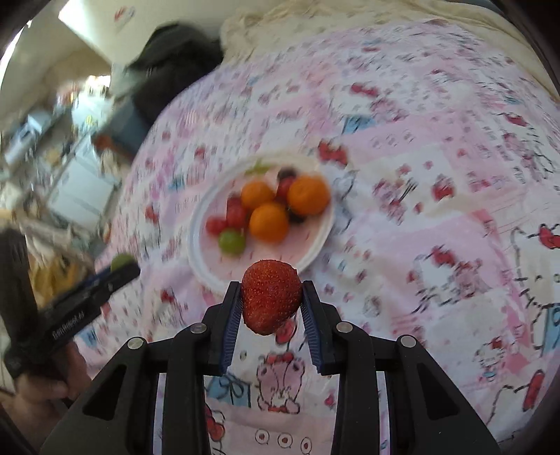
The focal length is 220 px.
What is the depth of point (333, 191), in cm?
23.4
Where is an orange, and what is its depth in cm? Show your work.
Pixel: (269, 225)
Edges: (268, 202), (268, 242)
Apparent size = 242 - 202 = 40 px
Real size ≈ 4.3 cm
Distance = focal length · real size / apparent size = 220 · 4.3 / 40 = 23.6 cm
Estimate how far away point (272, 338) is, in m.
0.191
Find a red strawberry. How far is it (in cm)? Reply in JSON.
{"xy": [271, 286], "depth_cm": 10.4}
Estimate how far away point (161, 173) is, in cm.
39.7
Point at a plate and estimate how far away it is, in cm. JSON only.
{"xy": [212, 267], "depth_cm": 25.7}
